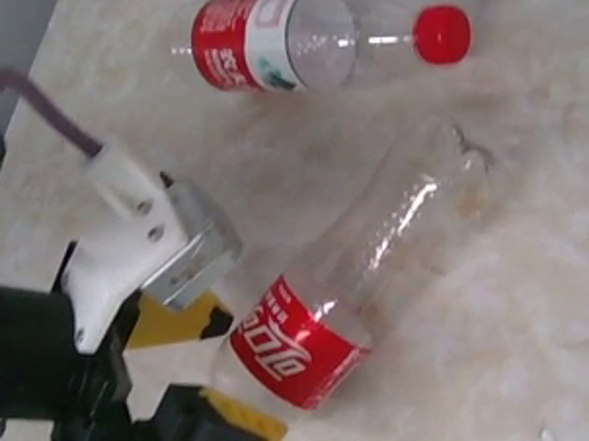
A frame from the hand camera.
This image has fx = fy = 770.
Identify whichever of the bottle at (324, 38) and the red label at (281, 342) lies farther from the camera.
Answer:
The bottle
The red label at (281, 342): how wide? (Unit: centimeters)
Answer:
About 5.6cm
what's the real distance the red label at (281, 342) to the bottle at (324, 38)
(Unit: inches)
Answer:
About 7.6in
